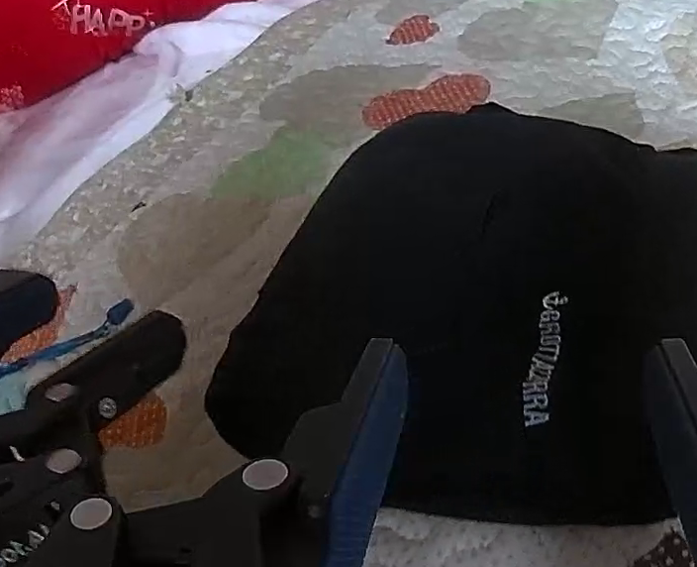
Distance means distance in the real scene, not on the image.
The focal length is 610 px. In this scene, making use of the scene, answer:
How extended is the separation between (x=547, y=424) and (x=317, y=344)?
92 millimetres

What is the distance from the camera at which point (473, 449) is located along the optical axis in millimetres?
198

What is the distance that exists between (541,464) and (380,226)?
0.13m

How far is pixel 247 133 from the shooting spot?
478mm

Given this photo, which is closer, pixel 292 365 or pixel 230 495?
pixel 230 495

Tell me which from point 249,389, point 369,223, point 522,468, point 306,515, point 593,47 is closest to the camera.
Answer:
point 306,515

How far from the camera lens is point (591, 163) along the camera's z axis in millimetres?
246

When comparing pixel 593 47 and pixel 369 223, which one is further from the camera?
pixel 593 47

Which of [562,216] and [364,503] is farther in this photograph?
[562,216]

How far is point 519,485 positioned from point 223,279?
220mm

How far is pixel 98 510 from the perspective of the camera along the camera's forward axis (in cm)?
8.1

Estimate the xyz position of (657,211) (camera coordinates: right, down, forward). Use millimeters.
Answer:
(123, -27, 220)

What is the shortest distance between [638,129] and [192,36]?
0.57 m

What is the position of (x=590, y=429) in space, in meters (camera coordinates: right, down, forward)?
(0.076, 0.049, 0.184)

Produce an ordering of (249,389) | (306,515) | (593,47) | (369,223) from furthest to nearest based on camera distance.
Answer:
(593,47) > (369,223) > (249,389) > (306,515)

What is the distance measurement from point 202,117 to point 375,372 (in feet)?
1.56

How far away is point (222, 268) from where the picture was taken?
1.183 feet

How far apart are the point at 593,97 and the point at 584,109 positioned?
0.01 m

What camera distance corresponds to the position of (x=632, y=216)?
0.22m

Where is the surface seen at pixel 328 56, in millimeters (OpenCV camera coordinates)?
(-25, -203, 529)

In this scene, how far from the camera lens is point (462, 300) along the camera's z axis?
0.765 ft

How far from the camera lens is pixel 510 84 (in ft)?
1.31

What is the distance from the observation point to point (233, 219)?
0.40m
